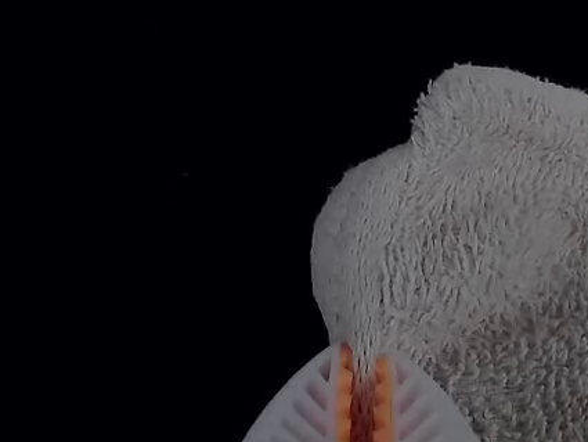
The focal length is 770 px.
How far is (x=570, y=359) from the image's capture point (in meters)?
0.148

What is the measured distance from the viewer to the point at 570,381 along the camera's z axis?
14.7 centimetres

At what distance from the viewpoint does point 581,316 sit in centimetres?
15.0

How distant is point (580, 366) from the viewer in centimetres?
14.8

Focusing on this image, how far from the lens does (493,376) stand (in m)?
0.148

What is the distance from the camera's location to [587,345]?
149 mm

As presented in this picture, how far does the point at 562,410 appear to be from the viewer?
14.6 centimetres

